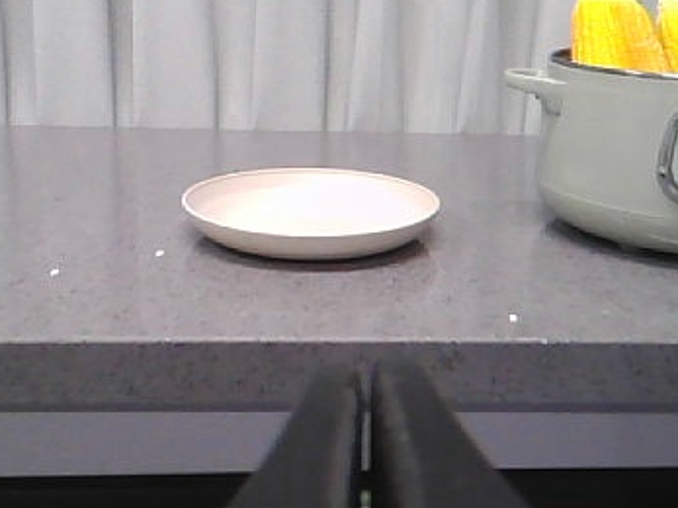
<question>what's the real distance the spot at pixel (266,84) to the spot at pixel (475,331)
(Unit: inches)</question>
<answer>It's about 25.1 in.</answer>
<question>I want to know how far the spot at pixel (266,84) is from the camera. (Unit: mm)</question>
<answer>1130 mm or so.</answer>
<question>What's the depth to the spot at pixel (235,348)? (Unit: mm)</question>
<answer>The camera is 547 mm from the spot at pixel (235,348).</answer>
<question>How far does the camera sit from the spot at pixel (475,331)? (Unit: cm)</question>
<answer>About 56.2 cm.</answer>
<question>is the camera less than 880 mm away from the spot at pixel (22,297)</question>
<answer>Yes.</answer>
